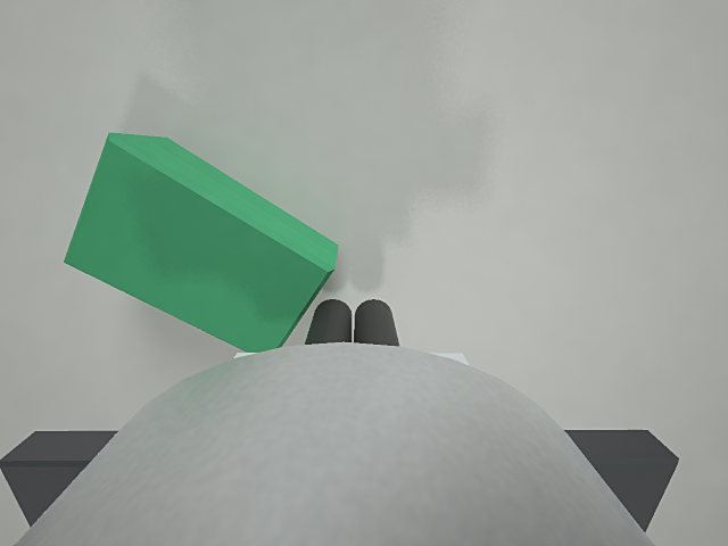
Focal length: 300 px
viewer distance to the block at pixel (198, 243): 83 mm
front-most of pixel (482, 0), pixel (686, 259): pixel (482, 0)
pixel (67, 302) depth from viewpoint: 118 mm
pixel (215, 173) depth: 95 mm
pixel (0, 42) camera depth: 88 mm
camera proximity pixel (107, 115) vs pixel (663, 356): pixel (107, 115)
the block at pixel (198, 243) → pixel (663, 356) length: 193 mm
